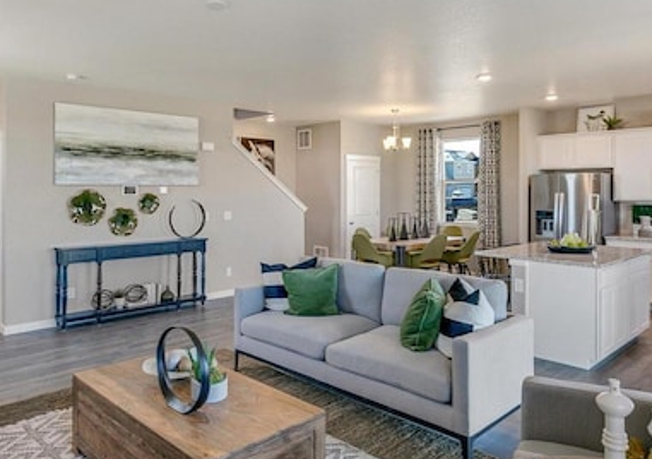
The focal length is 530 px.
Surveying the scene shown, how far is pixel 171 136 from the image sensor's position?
6.33 meters

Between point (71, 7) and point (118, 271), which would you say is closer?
point (71, 7)

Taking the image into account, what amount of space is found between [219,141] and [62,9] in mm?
3655

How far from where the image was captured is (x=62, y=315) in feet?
17.6

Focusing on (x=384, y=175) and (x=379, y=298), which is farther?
(x=384, y=175)

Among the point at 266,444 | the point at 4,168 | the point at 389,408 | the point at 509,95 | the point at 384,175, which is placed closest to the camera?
the point at 266,444

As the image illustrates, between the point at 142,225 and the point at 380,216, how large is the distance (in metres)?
4.74

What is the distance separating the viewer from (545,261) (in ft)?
15.1

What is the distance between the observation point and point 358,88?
596 cm

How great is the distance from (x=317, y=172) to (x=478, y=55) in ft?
16.5

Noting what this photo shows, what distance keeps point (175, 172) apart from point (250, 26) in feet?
10.3

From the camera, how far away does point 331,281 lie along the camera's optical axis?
4.11 meters

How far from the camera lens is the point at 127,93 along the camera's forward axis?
19.6 feet

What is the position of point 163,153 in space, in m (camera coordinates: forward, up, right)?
(6.26, 0.93, -1.98)

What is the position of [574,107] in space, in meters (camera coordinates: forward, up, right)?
(7.55, 1.74, 3.49)

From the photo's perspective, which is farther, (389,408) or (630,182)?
(630,182)

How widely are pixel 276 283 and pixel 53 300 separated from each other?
2782 millimetres

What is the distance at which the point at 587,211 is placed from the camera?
6847mm

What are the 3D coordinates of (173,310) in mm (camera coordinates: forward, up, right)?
(6227, -965, -1830)

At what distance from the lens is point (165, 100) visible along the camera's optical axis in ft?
20.7

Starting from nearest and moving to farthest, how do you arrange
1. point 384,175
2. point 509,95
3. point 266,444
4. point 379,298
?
point 266,444, point 379,298, point 509,95, point 384,175

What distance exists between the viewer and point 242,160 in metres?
7.14

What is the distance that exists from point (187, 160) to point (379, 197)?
417 centimetres
